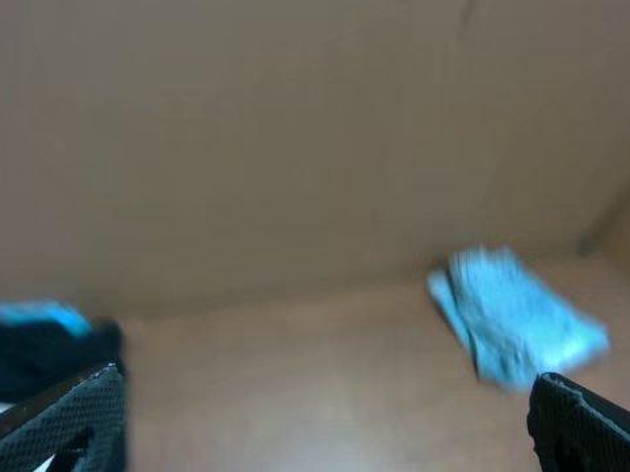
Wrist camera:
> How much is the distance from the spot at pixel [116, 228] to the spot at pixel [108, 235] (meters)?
Around 0.02 meters.
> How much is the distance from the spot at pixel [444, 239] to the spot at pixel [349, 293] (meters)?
Around 0.24 meters.
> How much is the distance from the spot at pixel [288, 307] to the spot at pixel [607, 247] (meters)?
Around 0.81 meters.
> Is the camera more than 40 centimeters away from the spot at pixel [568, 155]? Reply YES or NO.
YES
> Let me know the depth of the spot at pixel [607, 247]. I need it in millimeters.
Close to 1019 millimeters.
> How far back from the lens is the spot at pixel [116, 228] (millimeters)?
659 millimeters.
